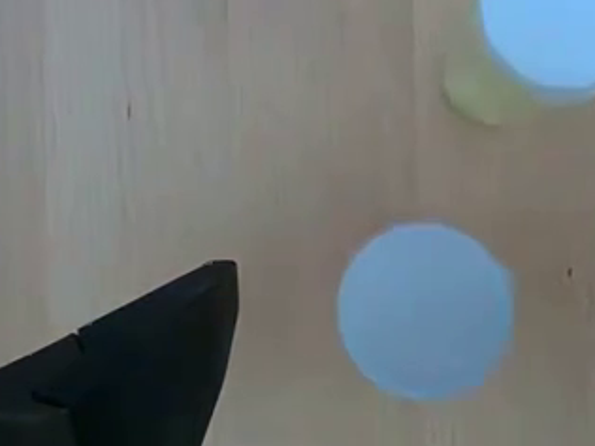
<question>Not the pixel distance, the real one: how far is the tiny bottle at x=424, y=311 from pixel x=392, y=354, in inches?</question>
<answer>0.3 in</answer>
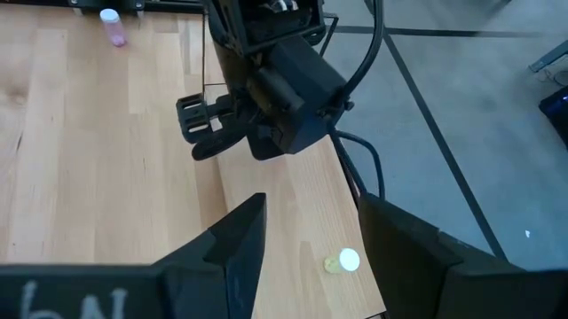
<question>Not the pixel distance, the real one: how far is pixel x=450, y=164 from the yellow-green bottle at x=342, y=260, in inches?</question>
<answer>69.5 in</answer>
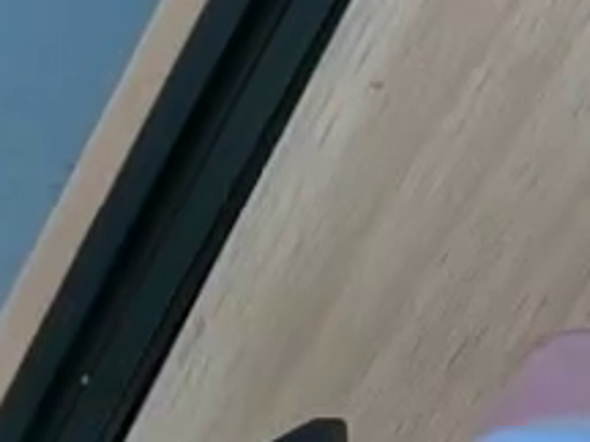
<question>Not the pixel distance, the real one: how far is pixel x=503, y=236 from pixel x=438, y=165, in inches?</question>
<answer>0.5 in</answer>
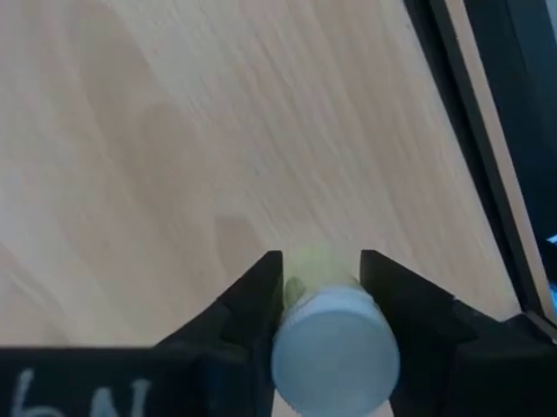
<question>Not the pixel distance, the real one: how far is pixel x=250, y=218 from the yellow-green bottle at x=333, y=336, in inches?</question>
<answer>3.6 in</answer>
